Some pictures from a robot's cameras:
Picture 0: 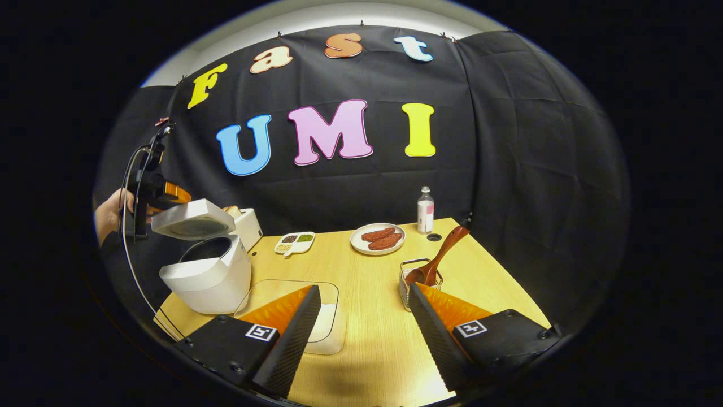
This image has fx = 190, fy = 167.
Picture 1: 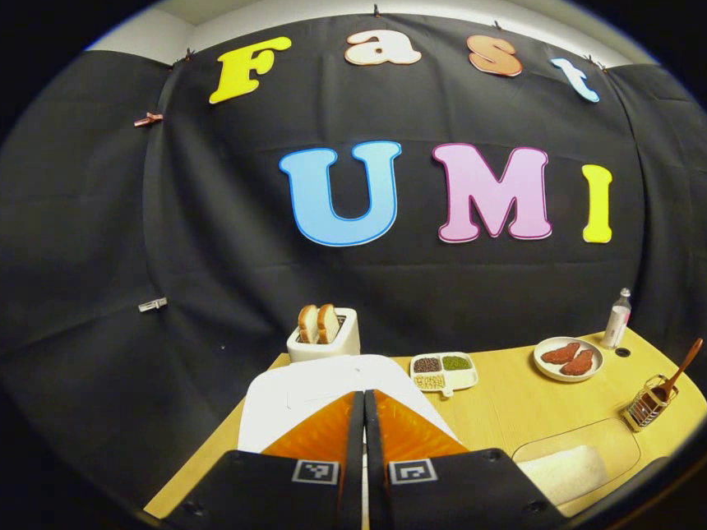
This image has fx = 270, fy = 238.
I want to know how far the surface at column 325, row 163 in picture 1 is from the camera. ~672 mm
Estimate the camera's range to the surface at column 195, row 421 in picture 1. ~675 mm
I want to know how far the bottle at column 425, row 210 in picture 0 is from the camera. ~646 mm
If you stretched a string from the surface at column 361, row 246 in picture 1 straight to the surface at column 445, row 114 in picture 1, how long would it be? ~502 mm
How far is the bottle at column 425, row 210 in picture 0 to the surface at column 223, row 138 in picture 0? ~1026 mm
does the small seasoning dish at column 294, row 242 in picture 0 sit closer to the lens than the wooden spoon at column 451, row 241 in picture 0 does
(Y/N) N
